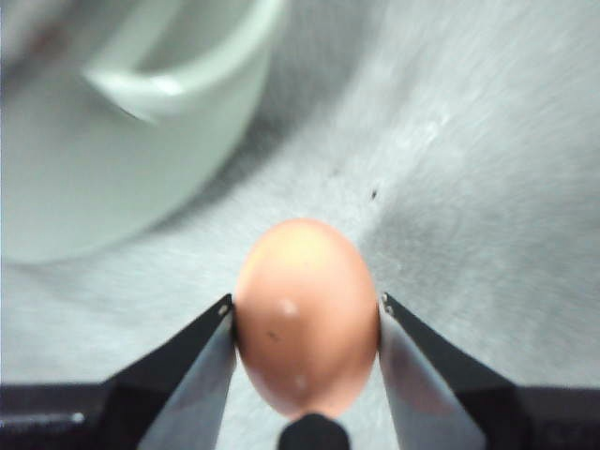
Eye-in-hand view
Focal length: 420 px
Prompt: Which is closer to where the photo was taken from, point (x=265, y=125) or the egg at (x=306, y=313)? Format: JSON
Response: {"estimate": "egg at (x=306, y=313)"}

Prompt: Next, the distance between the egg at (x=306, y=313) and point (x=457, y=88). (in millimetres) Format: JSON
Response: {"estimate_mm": 188}

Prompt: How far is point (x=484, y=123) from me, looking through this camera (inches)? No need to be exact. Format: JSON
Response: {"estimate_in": 9}

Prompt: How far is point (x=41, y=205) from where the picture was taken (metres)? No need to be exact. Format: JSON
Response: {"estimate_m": 0.15}

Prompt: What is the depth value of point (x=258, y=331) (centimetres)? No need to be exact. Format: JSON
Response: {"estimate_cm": 11}

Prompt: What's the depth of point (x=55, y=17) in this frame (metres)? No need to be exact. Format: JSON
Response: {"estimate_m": 0.10}

